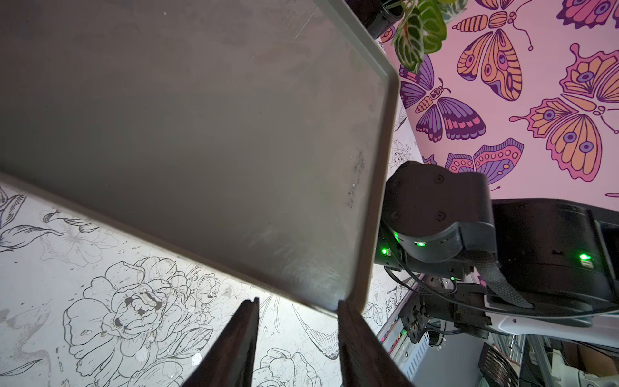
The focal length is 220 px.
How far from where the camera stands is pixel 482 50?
54.7 cm

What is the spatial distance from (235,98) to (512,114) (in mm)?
720

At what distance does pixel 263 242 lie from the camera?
10.4 centimetres

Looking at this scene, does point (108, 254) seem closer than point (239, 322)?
No

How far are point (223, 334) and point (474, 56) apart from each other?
77.9 centimetres

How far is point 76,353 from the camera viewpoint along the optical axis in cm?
20.0

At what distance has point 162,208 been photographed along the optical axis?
0.275ft

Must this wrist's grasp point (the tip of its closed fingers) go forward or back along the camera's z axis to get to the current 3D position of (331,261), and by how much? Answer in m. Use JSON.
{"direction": "forward", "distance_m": 0.030}

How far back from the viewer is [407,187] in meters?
0.167

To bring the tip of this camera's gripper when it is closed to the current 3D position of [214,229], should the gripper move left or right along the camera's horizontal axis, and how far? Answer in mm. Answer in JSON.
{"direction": "left", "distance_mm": 37}

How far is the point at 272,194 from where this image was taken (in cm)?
11.2

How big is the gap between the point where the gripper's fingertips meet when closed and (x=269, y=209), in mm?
46

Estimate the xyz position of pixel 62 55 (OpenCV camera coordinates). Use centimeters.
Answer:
(-8.6, -4.5, 7.7)

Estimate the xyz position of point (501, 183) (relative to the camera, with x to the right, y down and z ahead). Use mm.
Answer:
(552, -17, 592)

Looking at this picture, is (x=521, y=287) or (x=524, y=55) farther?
(x=524, y=55)

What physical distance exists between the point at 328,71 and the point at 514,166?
678mm

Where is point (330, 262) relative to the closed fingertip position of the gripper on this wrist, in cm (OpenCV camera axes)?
(1.7, -1.1, 2.9)

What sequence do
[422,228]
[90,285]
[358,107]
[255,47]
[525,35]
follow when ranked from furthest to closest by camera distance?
[525,35] > [90,285] > [358,107] > [422,228] > [255,47]

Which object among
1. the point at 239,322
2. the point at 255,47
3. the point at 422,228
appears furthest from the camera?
the point at 422,228

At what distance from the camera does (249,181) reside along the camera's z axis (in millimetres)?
107

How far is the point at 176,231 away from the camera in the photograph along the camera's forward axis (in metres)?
0.084

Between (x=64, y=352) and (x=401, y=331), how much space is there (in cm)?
52.7

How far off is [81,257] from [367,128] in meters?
0.293

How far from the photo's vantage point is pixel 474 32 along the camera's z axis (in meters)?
0.549

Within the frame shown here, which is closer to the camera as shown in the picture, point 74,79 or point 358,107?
point 74,79

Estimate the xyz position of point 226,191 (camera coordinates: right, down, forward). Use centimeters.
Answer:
(-3.4, 0.1, 9.9)

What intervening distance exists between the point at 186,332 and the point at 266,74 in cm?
27.6
